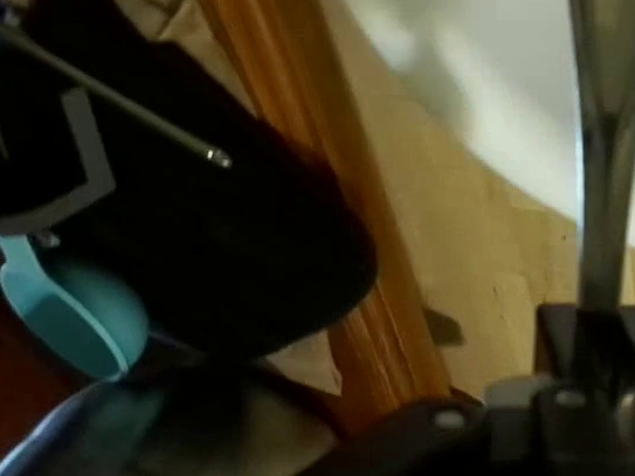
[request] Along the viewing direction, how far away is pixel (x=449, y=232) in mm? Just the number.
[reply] 445
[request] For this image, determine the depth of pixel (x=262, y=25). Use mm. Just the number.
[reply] 372
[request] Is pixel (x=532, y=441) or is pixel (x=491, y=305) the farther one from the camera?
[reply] pixel (x=491, y=305)
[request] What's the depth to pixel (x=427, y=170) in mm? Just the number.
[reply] 427
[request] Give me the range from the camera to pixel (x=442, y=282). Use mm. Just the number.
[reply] 470
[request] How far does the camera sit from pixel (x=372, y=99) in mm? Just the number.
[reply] 414
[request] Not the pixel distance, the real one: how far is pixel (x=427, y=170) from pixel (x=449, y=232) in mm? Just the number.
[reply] 38
